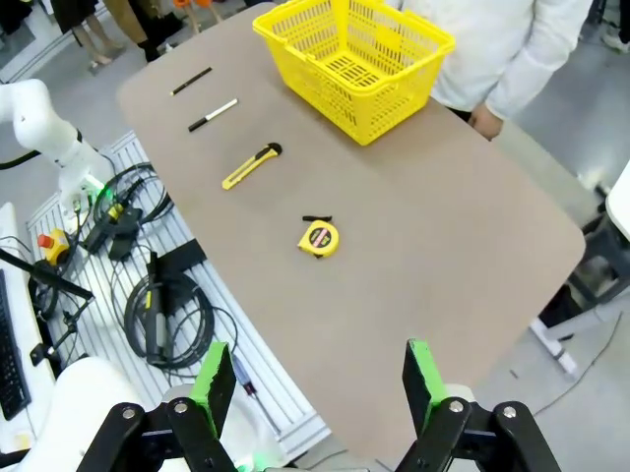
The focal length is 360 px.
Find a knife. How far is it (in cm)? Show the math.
Location: (252, 165)
Opposite edges: (222, 185), (280, 145)
Apparent size = √((280 − 222)² + (185 − 145)²) = 70 px
Physical size ≈ 14.9 cm
Depth = focal length × physical size / apparent size = 360 × 14.9 / 70 = 76.6 cm
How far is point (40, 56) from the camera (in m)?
3.108
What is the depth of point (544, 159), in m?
1.522
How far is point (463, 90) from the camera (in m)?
0.703
